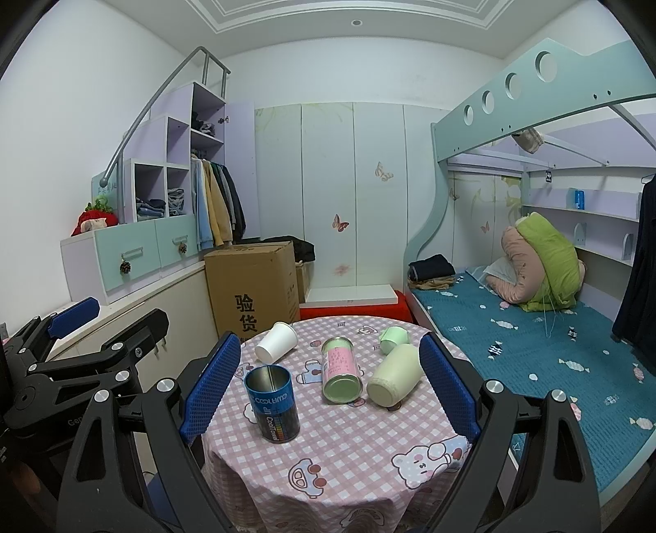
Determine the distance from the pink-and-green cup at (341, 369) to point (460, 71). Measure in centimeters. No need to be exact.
Approx. 252 centimeters
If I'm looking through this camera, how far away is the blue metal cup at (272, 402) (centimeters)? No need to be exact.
Approx. 29 centimeters
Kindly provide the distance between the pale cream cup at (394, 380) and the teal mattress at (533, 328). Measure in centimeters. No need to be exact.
Approx. 115 centimeters
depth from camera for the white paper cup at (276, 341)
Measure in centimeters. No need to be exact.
Approx. 54 centimeters
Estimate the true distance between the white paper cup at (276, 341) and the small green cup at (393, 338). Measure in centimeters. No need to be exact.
Approx. 25 centimeters
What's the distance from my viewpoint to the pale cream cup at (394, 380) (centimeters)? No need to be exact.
Approx. 36 centimeters
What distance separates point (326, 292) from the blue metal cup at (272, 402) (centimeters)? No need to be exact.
Approx. 159 centimeters
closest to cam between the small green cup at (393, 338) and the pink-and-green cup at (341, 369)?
The pink-and-green cup
